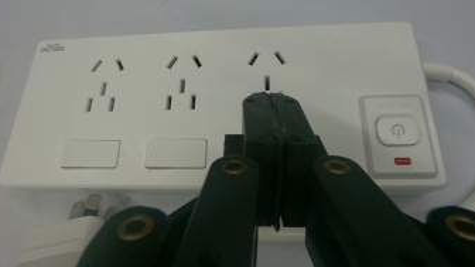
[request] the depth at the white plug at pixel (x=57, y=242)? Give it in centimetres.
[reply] 13.0
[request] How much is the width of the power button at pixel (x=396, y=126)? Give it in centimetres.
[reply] 1.8
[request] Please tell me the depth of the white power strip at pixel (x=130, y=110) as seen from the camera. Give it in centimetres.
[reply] 16.0
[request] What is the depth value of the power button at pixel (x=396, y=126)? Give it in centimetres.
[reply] 14.0
